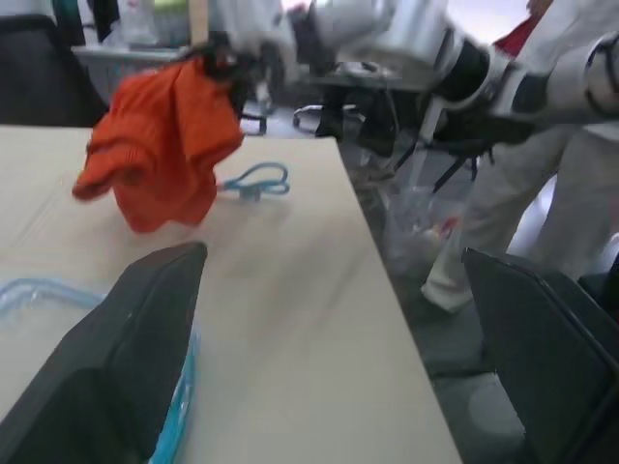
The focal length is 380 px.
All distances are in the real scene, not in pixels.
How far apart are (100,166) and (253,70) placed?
0.157m

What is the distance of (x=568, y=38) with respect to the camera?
80.4cm

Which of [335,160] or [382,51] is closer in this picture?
[382,51]

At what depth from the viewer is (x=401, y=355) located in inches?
13.04

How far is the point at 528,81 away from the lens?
1.164 ft

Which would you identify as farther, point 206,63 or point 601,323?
point 206,63

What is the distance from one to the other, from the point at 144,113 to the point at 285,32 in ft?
0.503

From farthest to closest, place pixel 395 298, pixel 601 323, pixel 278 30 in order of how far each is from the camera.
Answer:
pixel 395 298 → pixel 278 30 → pixel 601 323

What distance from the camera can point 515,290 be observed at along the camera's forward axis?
0.260 ft

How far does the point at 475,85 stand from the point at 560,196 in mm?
700

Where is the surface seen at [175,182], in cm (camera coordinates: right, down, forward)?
(-13.1, -5.2, 38.4)

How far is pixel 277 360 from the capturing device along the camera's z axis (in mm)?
312

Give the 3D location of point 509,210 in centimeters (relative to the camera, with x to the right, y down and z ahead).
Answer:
(51.6, -6.0, 96.1)

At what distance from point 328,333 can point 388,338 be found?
0.055 metres

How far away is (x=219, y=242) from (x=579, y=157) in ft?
2.851

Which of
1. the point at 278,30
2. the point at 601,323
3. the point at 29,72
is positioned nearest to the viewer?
the point at 601,323

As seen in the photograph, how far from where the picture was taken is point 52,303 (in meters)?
0.333

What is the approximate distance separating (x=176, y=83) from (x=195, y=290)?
323mm

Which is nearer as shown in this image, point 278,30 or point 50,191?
point 278,30

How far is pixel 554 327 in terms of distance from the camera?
0.068 metres

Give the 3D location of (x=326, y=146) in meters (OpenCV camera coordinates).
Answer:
(0.035, -0.149, 0.652)

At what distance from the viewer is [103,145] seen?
0.339 metres

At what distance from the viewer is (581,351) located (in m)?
0.062
